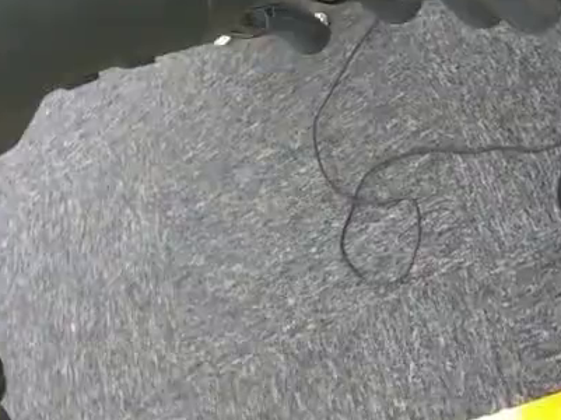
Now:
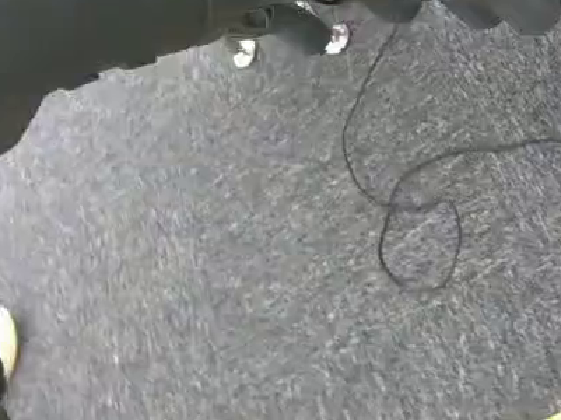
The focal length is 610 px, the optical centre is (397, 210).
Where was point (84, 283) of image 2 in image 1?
[45, 249]
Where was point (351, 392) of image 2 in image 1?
[304, 377]
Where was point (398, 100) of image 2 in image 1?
[370, 94]
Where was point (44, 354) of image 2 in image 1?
[1, 318]
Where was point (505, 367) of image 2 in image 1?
[453, 363]
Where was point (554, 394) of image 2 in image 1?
[497, 392]
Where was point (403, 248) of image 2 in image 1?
[365, 240]
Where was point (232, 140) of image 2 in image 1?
[204, 118]
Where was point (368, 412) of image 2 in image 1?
[319, 397]
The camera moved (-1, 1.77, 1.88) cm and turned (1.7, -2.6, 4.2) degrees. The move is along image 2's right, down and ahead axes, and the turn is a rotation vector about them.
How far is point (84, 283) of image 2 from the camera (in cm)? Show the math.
Same point in image 1: (45, 249)
Lens distortion: small
Corrected for the turn = (45, 249) rotated by (-1.7, 2.6, -4.2) degrees = (84, 290)
Shift in y = 290 - 283 = 7 px, too small to triangulate
Depth ≈ 123.3 cm
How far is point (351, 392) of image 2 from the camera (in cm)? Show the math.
Same point in image 1: (304, 377)
Lens distortion: small
Corrected for the turn = (304, 377) rotated by (-1.7, 2.6, -4.2) degrees = (345, 401)
Shift in y = 401 - 392 = 9 px, too small to triangulate
Depth ≈ 79.7 cm
